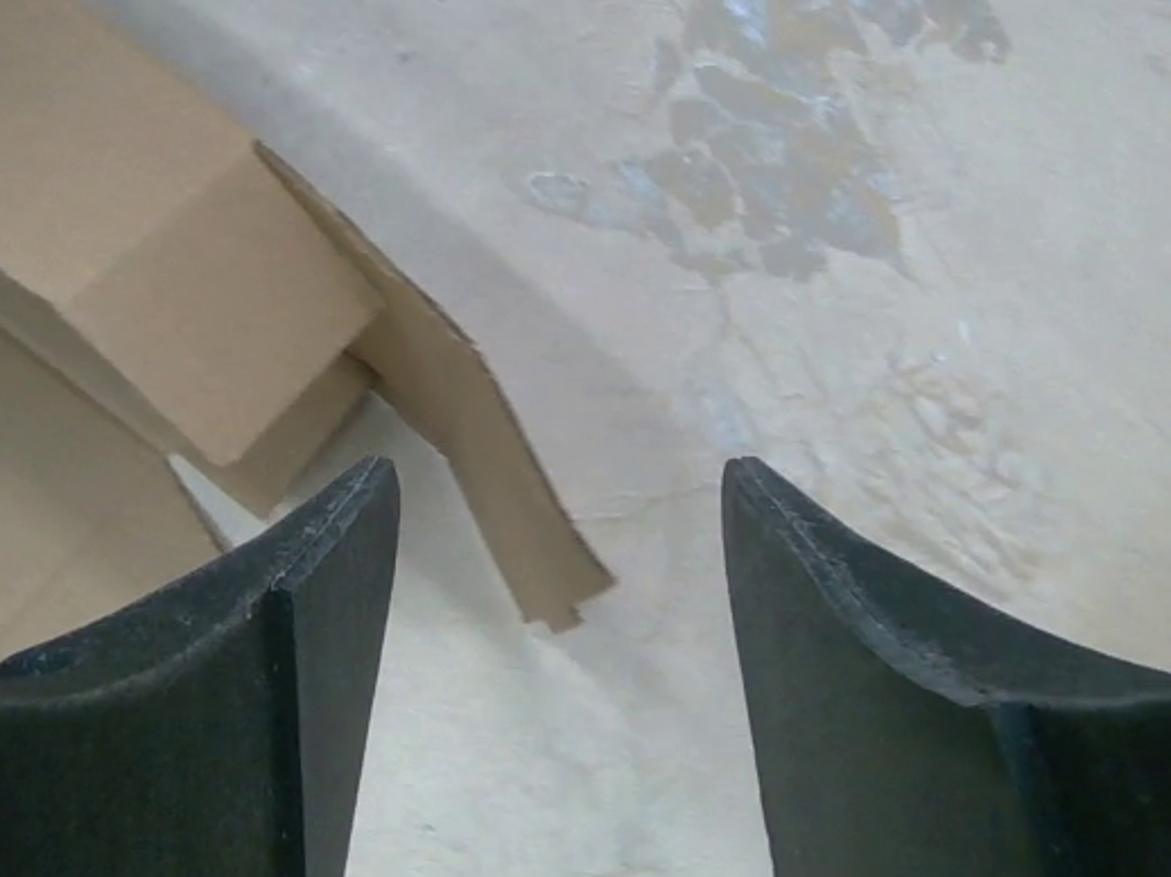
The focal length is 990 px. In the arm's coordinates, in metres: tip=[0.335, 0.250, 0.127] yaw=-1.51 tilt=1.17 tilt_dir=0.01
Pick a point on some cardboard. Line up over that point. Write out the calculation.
Cardboard: at (25, 150)
Where the gripper would land: (505, 546)
Offset right in the picture ≈ -0.091 m
Offset up in the picture ≈ 0.056 m
Picture right, in the arm's axes = (cos(yaw), sin(yaw)) = (cos(-1.51), sin(-1.51)) = (0.061, -0.998)
Picture up, in the arm's axes = (-sin(yaw), cos(yaw)) = (0.998, 0.061)
Move = offset right × picture right + offset up × picture up = -0.091 × (0.061, -0.998) + 0.056 × (0.998, 0.061) = (0.050, 0.094) m
Goal = tip + move = (0.335, 0.250) + (0.050, 0.094) = (0.385, 0.344) m
Length of the move = √(0.050² + 0.094²) = 0.106 m
Lined up before moving (within 0.02 m)? 0.106 ≥ 0.02, so no
